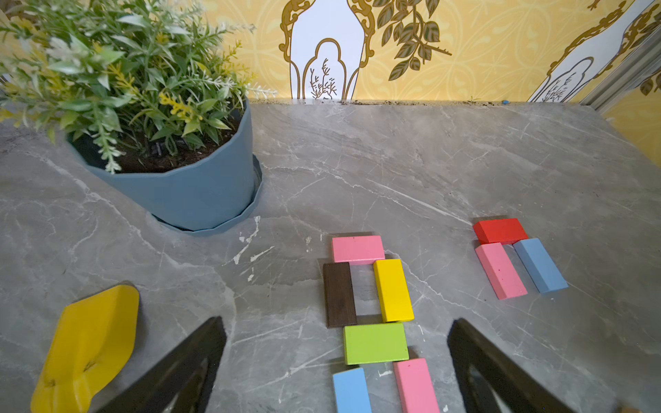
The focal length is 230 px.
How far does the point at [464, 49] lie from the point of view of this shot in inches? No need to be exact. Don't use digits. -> Seventeen inches
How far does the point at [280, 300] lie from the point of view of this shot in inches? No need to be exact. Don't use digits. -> Ten inches
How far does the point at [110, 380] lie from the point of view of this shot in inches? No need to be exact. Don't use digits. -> Seven inches
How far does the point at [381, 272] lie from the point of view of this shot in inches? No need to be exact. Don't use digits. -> Ten inches
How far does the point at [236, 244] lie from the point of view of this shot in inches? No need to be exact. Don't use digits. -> Eleven inches
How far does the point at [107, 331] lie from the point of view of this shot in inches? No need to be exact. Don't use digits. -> Eight inches
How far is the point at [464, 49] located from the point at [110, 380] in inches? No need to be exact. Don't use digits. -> Twenty-five inches
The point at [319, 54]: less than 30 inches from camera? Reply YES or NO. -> YES
